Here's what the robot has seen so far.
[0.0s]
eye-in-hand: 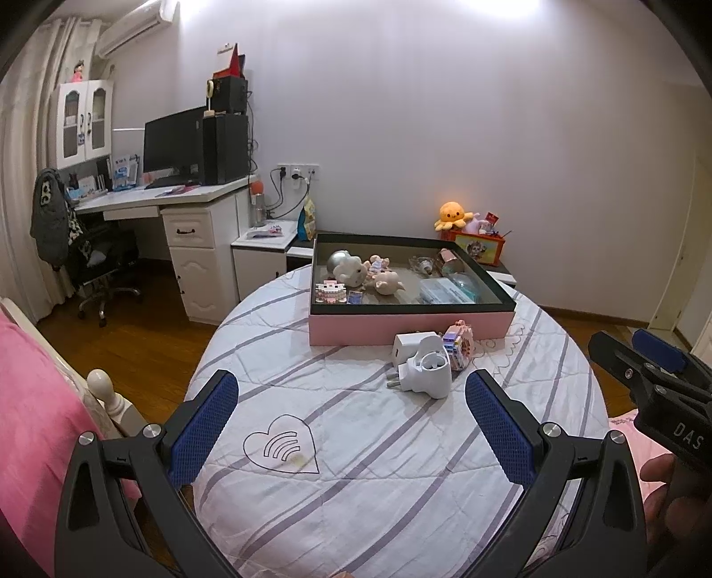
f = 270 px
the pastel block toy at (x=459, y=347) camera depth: 288 millimeters.
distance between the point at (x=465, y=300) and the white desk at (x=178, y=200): 1220 millimeters.
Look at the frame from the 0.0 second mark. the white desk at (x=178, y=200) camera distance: 1019 millimeters.
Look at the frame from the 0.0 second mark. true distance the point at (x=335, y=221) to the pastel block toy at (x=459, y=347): 1381 millimeters.
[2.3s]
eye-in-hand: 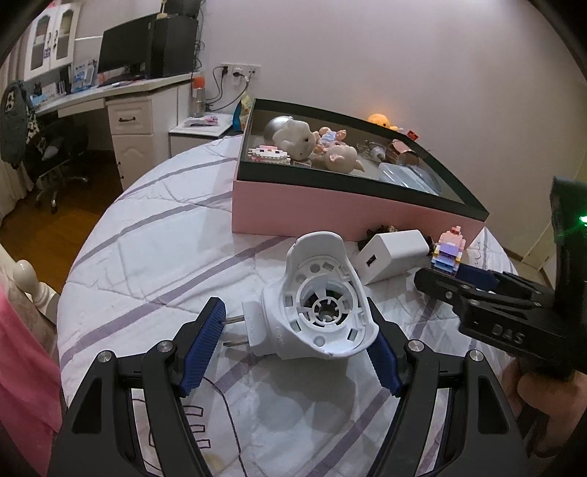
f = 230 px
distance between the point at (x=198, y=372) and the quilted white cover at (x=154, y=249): 99 millimeters.
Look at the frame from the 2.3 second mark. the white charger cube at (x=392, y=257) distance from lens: 136 millimeters.
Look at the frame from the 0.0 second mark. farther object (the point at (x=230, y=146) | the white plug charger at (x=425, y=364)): The point at (x=230, y=146).
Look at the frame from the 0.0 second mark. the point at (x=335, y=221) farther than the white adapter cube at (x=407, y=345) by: 1281 millimeters.
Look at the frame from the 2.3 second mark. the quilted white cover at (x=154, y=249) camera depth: 138 millimeters.
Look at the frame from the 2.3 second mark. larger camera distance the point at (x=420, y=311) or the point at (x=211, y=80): The point at (x=211, y=80).
